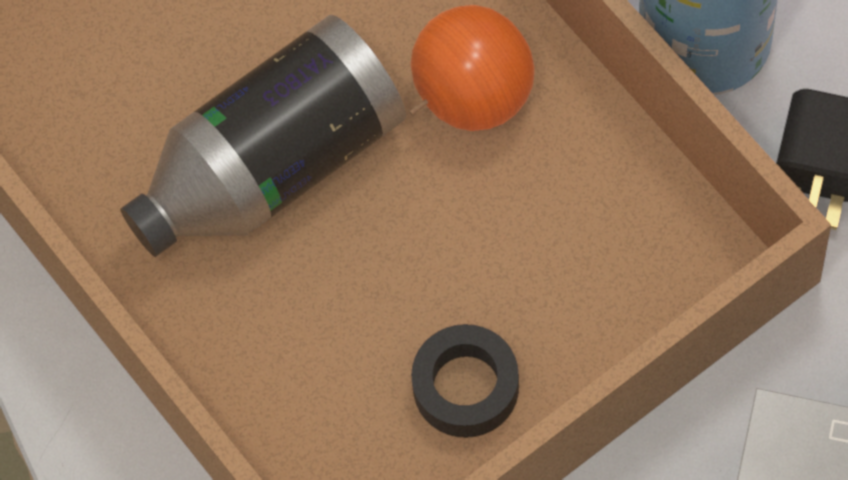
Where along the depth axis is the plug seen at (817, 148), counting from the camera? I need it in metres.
1.63 meters
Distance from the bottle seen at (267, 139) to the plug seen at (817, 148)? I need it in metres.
0.27 meters
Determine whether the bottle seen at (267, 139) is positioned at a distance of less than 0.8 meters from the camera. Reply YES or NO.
NO
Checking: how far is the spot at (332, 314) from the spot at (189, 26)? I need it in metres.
0.18 meters
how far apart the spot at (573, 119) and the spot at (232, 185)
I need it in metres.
0.19 meters
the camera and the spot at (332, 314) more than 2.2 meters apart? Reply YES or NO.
NO
